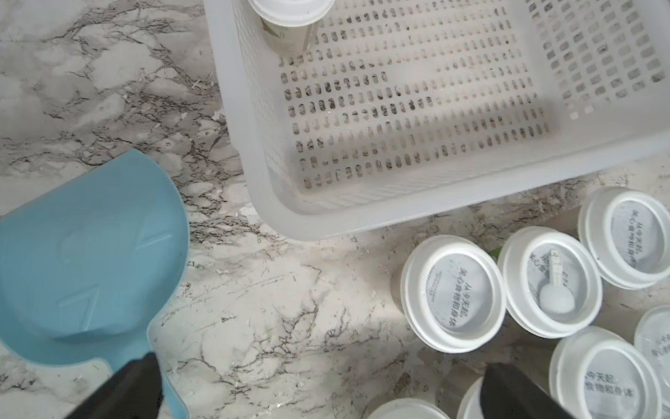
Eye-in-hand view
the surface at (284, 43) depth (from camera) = 31 centimetres
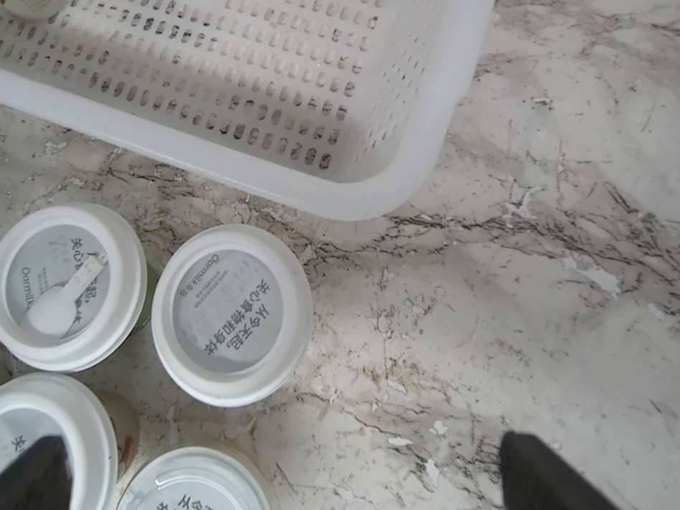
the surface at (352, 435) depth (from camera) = 27 centimetres
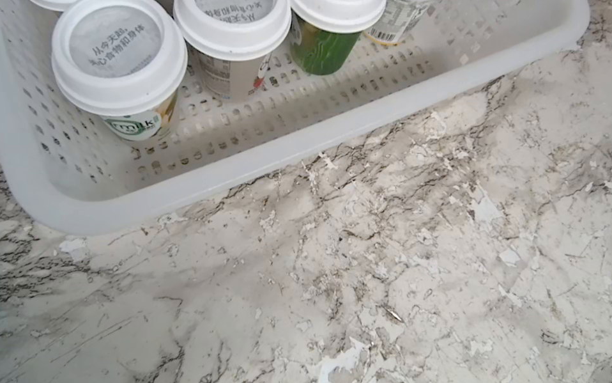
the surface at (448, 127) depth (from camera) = 36 centimetres
